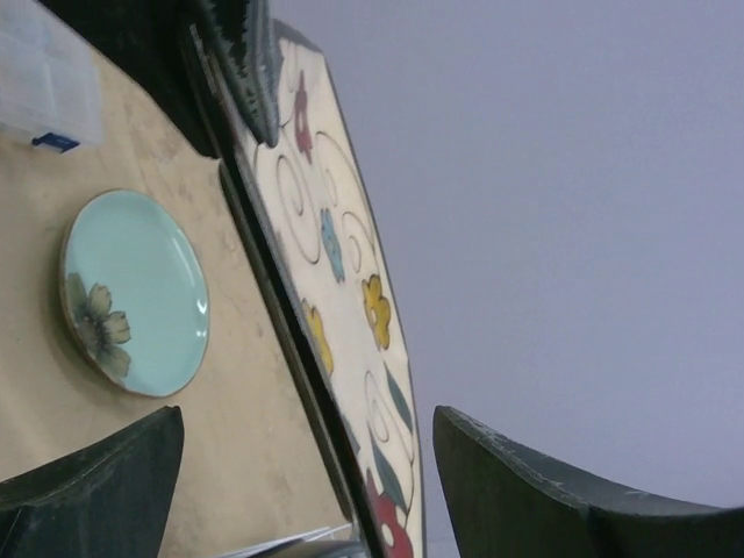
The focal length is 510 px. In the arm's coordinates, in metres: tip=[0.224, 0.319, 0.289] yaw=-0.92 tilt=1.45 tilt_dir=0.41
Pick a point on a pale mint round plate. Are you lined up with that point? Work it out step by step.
Pale mint round plate: at (136, 299)
Spot straight below the gripper: (306, 410)
Gap right in the image ≈ 0.171 m (measured in the arm's xy plane; from this camera angle, the point appears left of the landing spot)
Gap up in the image ≈ 0.204 m
Image right, in the arm's axes = (cos(yaw), sin(yaw)) = (cos(-0.92), sin(-0.92)) = (0.606, -0.796)
Image up, in the arm's axes = (-sin(yaw), cos(yaw)) = (0.796, 0.606)
Move = gap right * image right + gap up * image up = 0.171 * (0.606, -0.796) + 0.204 * (0.796, 0.606) = (0.266, -0.012) m
Goal = tip + move = (0.224, 0.319) + (0.266, -0.012) = (0.490, 0.307) m
Distance to move = sqrt(0.266^2 + (-0.012)^2) = 0.266 m
Lined up (within 0.02 m)? 0.266 >= 0.02, so no
